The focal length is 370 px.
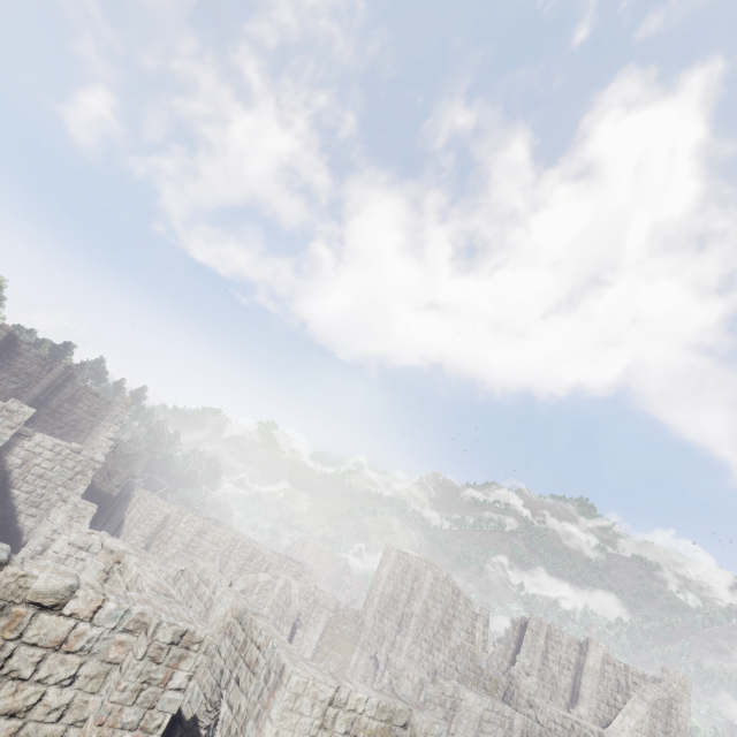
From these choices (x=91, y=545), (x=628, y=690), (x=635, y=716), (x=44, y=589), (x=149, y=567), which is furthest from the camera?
(x=628, y=690)

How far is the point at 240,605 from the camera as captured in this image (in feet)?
41.5

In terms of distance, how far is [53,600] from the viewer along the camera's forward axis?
20.6ft

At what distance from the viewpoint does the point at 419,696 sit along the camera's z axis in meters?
16.9

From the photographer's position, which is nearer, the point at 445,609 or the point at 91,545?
the point at 91,545

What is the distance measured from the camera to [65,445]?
21.9 metres

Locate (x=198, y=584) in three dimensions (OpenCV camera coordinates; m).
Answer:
(-7.22, 9.18, 15.66)

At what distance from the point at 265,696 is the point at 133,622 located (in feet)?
13.7

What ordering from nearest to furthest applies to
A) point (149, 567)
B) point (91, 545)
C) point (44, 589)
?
point (44, 589) → point (149, 567) → point (91, 545)

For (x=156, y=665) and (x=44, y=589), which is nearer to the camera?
(x=44, y=589)

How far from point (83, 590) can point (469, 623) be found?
27613 millimetres

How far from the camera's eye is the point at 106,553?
10648mm

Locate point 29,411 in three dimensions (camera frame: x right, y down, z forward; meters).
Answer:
(-19.24, 2.45, 20.91)

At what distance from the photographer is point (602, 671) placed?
27.2 metres

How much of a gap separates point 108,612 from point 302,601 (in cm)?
2633

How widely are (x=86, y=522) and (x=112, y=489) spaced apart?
21902 mm

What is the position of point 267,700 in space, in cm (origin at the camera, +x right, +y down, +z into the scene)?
(-241, 796, 883)

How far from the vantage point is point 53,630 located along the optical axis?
6.29 metres

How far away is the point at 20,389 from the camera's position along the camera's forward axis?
90.6ft

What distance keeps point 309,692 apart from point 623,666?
2989 centimetres

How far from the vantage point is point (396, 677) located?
17.3 metres

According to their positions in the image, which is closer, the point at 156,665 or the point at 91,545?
the point at 156,665

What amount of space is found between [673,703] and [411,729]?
949 inches
